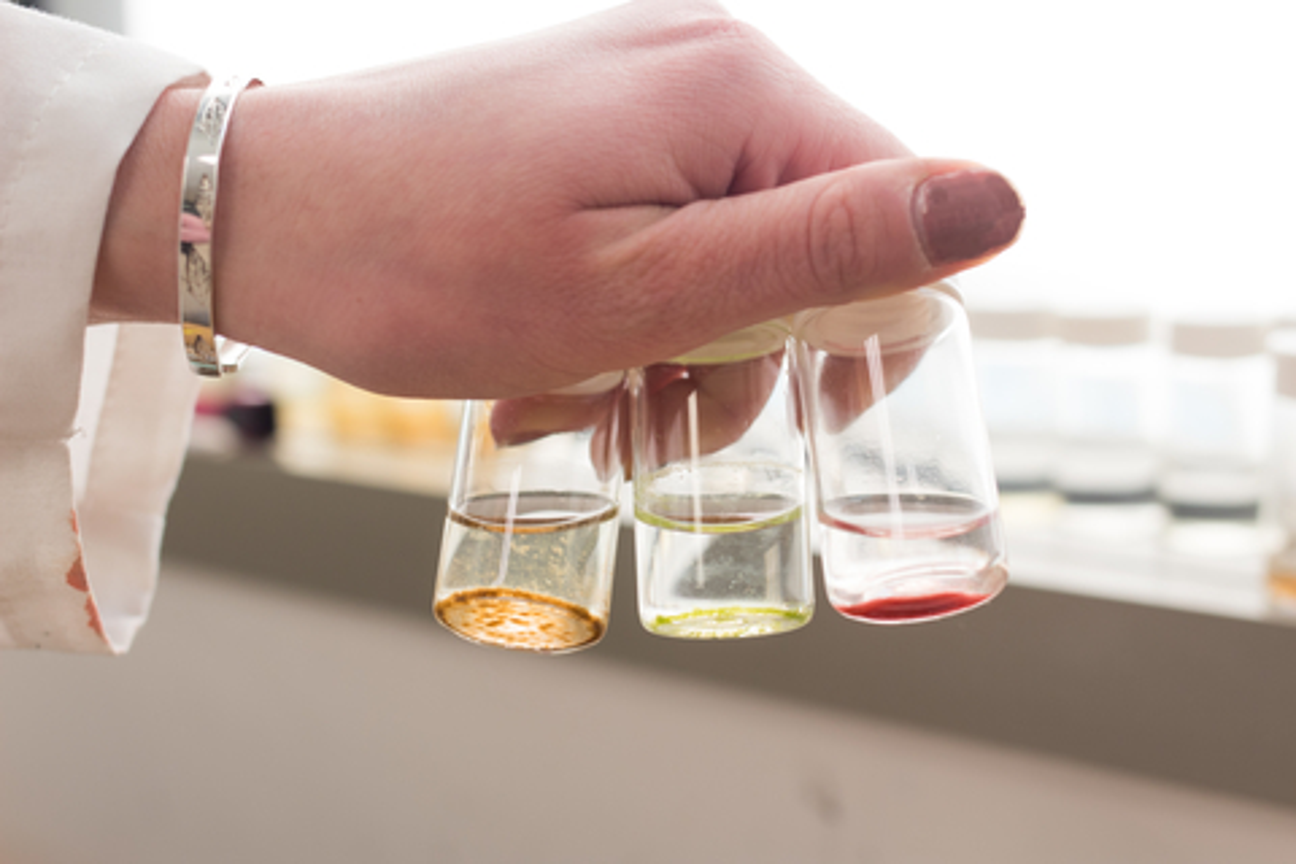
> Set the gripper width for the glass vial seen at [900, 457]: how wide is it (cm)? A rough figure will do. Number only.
3
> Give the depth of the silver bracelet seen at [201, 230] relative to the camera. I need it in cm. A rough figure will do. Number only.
30
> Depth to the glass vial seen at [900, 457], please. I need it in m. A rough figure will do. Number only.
0.29
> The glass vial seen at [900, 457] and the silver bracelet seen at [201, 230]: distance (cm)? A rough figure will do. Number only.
12
